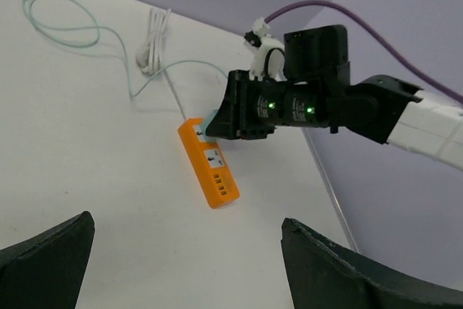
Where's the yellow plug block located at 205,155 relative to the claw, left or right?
Confirmed: right.
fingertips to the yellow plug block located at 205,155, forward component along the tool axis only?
Around 0.307 m forward.
